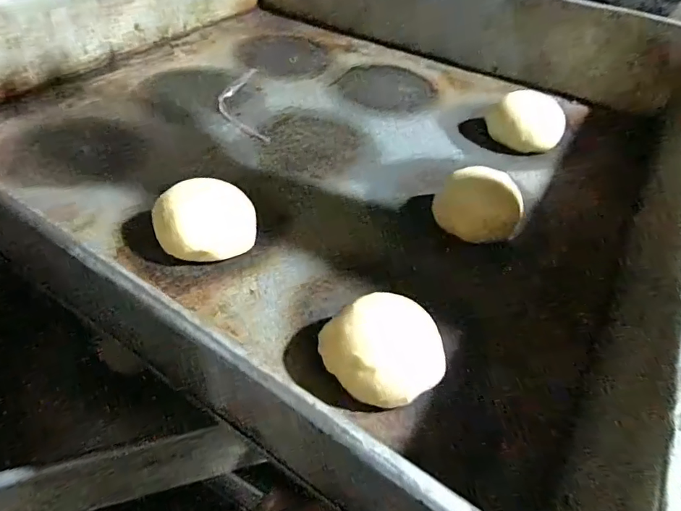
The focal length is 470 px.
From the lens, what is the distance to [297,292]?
0.24 m

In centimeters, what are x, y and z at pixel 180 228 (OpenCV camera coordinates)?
(-8.1, -1.4, 22.9)

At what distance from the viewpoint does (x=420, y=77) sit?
43.3cm

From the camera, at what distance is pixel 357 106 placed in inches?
15.38

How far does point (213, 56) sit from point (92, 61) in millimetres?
104

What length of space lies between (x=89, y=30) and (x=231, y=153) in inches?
6.77

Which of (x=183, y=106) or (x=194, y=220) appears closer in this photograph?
(x=194, y=220)

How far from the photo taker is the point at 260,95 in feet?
1.24

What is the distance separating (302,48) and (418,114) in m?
0.15

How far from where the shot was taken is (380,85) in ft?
1.37

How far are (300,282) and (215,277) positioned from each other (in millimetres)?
44

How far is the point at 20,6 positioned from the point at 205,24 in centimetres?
18.6

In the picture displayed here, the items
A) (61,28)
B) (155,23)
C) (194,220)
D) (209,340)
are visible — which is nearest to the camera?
(209,340)

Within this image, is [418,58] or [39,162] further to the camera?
[418,58]

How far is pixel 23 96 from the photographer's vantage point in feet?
1.08

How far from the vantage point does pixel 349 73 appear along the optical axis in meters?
0.43

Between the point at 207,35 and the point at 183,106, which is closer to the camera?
the point at 183,106

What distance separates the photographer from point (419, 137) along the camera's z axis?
1.178 feet

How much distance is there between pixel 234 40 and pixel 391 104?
0.18 m

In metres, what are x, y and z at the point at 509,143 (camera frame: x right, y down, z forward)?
(0.121, -0.081, 0.352)

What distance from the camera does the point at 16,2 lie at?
302 mm

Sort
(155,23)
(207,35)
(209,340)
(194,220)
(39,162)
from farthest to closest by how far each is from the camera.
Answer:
(207,35)
(155,23)
(39,162)
(194,220)
(209,340)

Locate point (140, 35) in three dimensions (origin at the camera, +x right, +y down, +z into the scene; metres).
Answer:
(-0.177, -0.195, 0.397)
